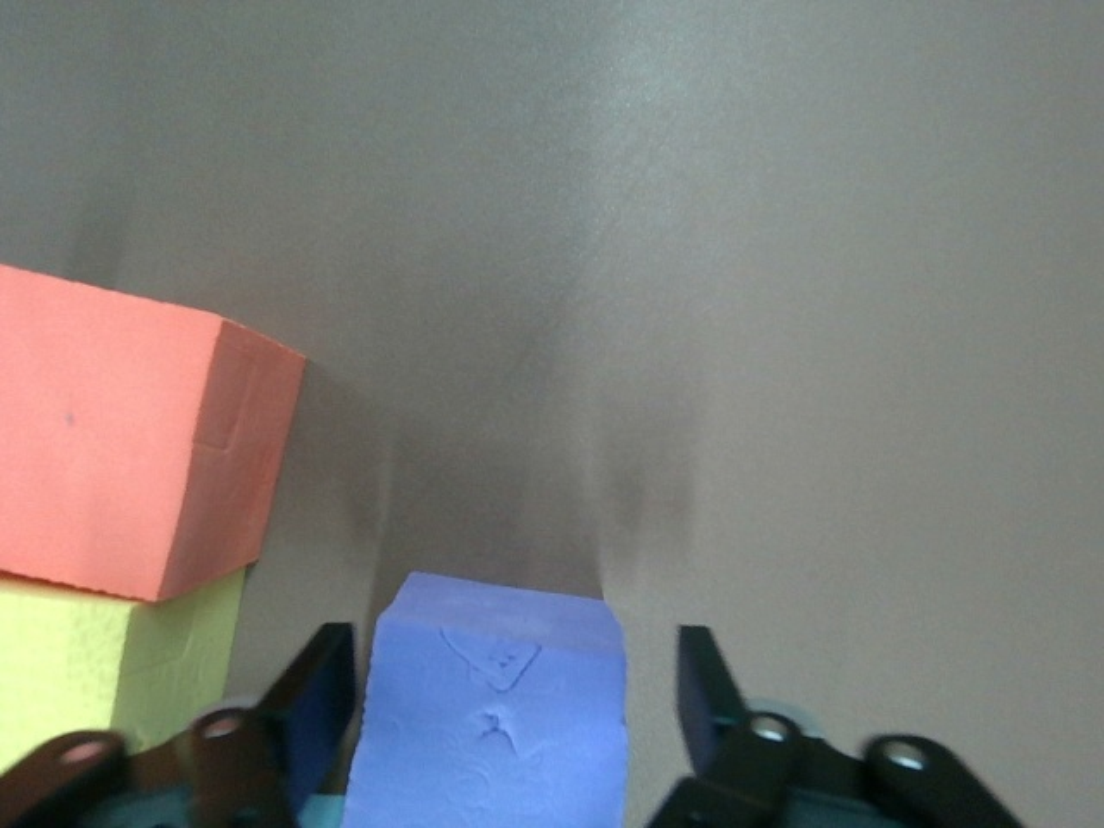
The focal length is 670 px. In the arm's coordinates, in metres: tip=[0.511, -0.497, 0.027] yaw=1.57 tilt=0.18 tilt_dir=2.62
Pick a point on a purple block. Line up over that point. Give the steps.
Purple block: at (492, 708)
Going straight down, the gripper lands at: (515, 674)
Offset right in the image: about -0.006 m
Offset up in the image: about 0.000 m
Image right, in the arm's axes = (cos(yaw), sin(yaw)) = (cos(1.57), sin(1.57)) = (0.001, 1.000)
Image up, in the arm's axes = (-sin(yaw), cos(yaw)) = (-1.000, 0.001)
Move = offset right * image right + offset up * image up = -0.006 * (0.001, 1.000) + 0.000 * (-1.000, 0.001) = (0.000, -0.006) m
Target = tip + move = (0.511, -0.497) + (0.000, -0.006) = (0.511, -0.503) m
Length of the move = sqrt(0.000^2 + (-0.006)^2) = 0.006 m
Lined up to begin with (within 0.02 m)? 0.006 < 0.02, so yes
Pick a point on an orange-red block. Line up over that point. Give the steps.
Orange-red block: at (121, 433)
Going straight down, the gripper lands at: (515, 674)
Offset right in the image: about -0.080 m
Offset up in the image: about 0.059 m
Image right, in the arm's axes = (cos(yaw), sin(yaw)) = (cos(1.57), sin(1.57)) = (0.001, 1.000)
Image up, in the arm's axes = (-sin(yaw), cos(yaw)) = (-1.000, 0.001)
Move = offset right * image right + offset up * image up = -0.080 * (0.001, 1.000) + 0.059 * (-1.000, 0.001) = (-0.059, -0.080) m
Target = tip + move = (0.511, -0.497) + (-0.059, -0.080) = (0.452, -0.577) m
Length of the move = sqrt((-0.059)^2 + (-0.080)^2) = 0.099 m
Lined up to begin with (within 0.02 m)? 0.099 >= 0.02, so no
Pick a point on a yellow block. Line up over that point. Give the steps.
Yellow block: at (104, 663)
Going straight down, the gripper lands at: (515, 674)
Offset right in the image: about -0.083 m
Offset up in the image: about 0.013 m
Image right, in the arm's axes = (cos(yaw), sin(yaw)) = (cos(1.57), sin(1.57)) = (0.001, 1.000)
Image up, in the arm's axes = (-sin(yaw), cos(yaw)) = (-1.000, 0.001)
Move = offset right * image right + offset up * image up = -0.083 * (0.001, 1.000) + 0.013 * (-1.000, 0.001) = (-0.013, -0.083) m
Target = tip + move = (0.511, -0.497) + (-0.013, -0.083) = (0.498, -0.580) m
Length of the move = sqrt((-0.013)^2 + (-0.083)^2) = 0.084 m
Lined up to begin with (within 0.02 m)? 0.084 >= 0.02, so no
